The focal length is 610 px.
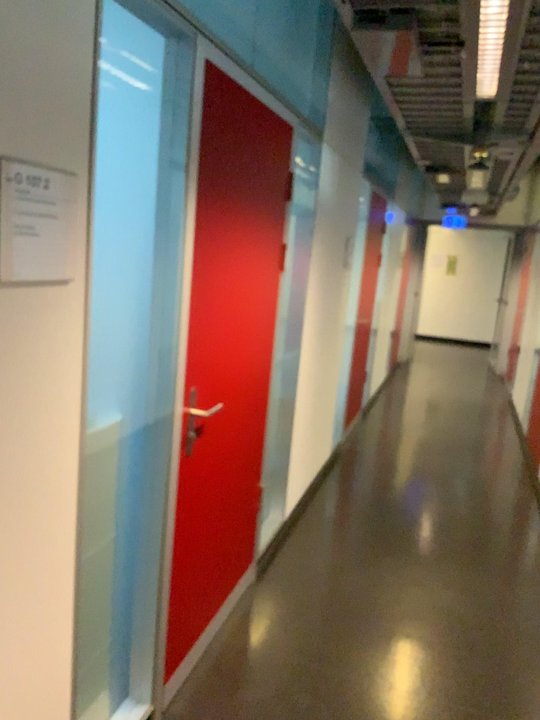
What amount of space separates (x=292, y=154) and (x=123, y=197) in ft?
4.33

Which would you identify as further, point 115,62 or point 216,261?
point 216,261

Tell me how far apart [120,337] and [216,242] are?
1.68 feet

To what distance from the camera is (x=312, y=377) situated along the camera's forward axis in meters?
3.62

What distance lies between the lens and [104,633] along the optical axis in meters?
1.82

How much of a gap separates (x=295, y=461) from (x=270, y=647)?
1285 millimetres

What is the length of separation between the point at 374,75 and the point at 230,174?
0.68 m

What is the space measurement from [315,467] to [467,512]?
3.39ft

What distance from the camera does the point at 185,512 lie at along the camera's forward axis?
206cm

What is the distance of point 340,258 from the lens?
382cm

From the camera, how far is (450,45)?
6.38 feet

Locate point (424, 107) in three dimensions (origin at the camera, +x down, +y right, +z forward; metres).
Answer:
(-1.14, 0.73, 2.83)

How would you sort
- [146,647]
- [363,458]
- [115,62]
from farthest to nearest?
[363,458]
[146,647]
[115,62]

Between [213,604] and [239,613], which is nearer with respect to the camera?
[213,604]

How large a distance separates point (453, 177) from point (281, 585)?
126 inches

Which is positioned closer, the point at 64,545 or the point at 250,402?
the point at 64,545

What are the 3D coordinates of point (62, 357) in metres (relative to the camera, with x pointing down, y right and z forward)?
(0.01, -0.43, 1.26)

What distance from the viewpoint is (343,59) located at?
3266 mm

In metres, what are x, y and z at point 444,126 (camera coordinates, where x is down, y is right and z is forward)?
(-1.19, 0.93, 3.21)

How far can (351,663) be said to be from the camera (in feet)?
7.89

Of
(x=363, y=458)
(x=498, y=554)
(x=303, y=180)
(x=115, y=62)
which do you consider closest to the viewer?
(x=115, y=62)

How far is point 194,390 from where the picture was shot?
199 cm

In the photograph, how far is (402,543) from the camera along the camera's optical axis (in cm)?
345
